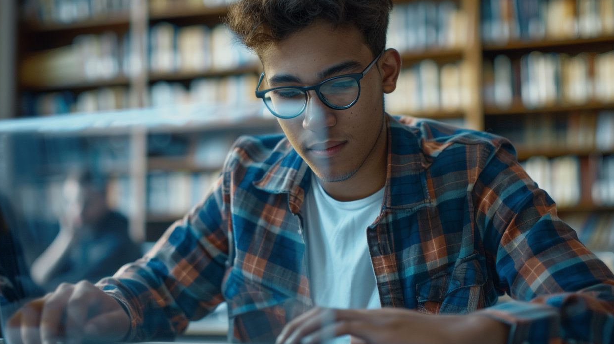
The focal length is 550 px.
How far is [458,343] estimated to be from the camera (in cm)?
57

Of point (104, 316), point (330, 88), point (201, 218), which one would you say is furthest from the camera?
point (201, 218)

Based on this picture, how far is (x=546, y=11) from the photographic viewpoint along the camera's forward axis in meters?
2.85

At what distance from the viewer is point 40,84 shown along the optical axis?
3.62 meters

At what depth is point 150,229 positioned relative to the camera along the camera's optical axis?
1.03 metres

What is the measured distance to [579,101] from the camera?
278 centimetres

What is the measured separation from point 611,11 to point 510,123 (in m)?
0.72

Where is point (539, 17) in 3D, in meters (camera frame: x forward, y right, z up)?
(2.84, 1.20, 0.80)

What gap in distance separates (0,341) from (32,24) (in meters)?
3.43

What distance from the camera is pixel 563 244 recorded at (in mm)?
804

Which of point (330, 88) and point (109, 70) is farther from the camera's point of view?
point (109, 70)

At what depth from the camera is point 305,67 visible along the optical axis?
94cm

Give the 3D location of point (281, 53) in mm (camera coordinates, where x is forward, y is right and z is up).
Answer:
(990, -45, 212)

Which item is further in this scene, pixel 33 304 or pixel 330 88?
pixel 330 88

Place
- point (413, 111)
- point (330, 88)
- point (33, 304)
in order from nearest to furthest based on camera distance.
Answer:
point (33, 304) → point (330, 88) → point (413, 111)

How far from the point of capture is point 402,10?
302 centimetres

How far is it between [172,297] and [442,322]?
64 cm

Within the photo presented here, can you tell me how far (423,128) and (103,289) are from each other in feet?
2.23

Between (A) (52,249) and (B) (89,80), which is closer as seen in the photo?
(A) (52,249)

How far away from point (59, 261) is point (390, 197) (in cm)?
58

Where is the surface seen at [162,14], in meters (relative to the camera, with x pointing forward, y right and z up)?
(3.37, -0.88, 0.96)

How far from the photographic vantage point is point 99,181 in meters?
0.68

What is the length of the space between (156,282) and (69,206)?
0.42m
